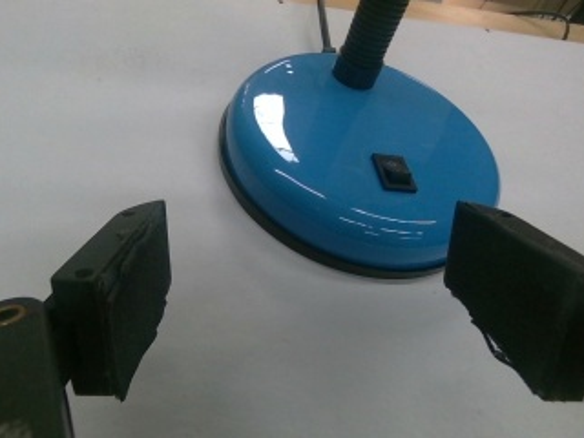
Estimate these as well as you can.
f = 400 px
How much deeper does the point at <327, 57> sit in the image than the small black switch at pixel <393, 172>? Reply in plain English.
Answer: Something like 0.057 m.
In this picture, how far from the camera is the point at <198, 185>? Reply in plain English.
Answer: I'd say 0.175 m.
please estimate depth for the point at <446, 137>
Reply in plain English.
Answer: Depth: 0.201 m.
Give me the range from the camera to the point at <170, 312>. Reply in plain English.
Answer: 0.135 m from the camera.
What's the depth of the point at <276, 260> in this frame? Reply in plain English.
Answer: Somewhere near 0.160 m.
